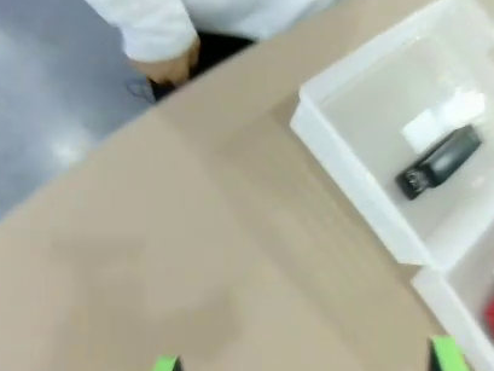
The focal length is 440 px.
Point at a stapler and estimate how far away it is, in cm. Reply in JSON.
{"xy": [439, 161], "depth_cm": 44.0}
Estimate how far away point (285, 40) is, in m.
0.46
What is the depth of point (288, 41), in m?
0.46
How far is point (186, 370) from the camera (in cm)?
38.9
